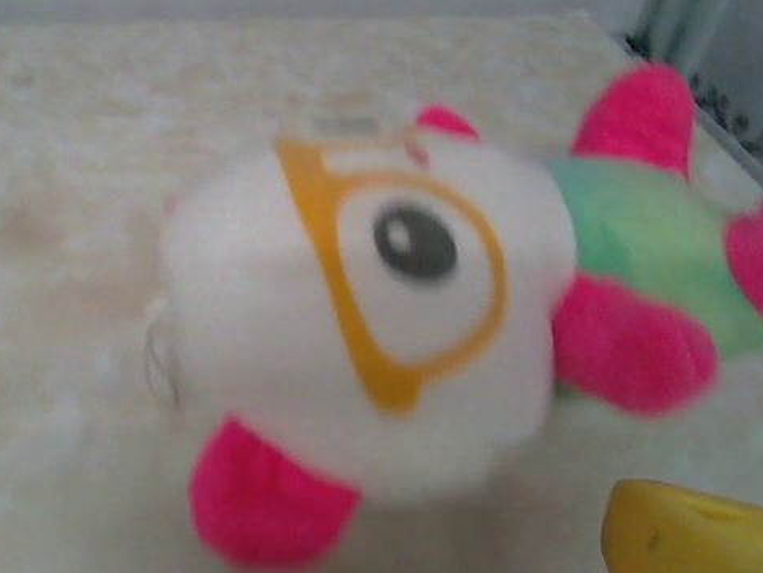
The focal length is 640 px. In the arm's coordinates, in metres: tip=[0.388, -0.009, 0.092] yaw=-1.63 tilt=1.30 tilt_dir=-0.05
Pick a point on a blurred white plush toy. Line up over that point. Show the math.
Blurred white plush toy: pixel (403, 333)
Going straight down, the gripper lands: below the image
Offset right in the image ≈ 0.024 m
Offset up in the image ≈ 0.048 m
Image right, in the arm's axes = (cos(yaw), sin(yaw)) = (cos(-1.63), sin(-1.63)) = (-0.059, -0.998)
Image up, in the arm's axes = (-sin(yaw), cos(yaw)) = (0.998, -0.059)
Move = offset right · image right + offset up · image up = 0.024 · (-0.059, -0.998) + 0.048 · (0.998, -0.059) = (0.046, -0.027) m
Target = tip + move = (0.388, -0.009) + (0.046, -0.027) = (0.434, -0.036) m
Length of the move = √(0.046² + (-0.027)²) = 0.053 m
Lined up to begin with (within 0.02 m)? 0.053 ≥ 0.02, so no
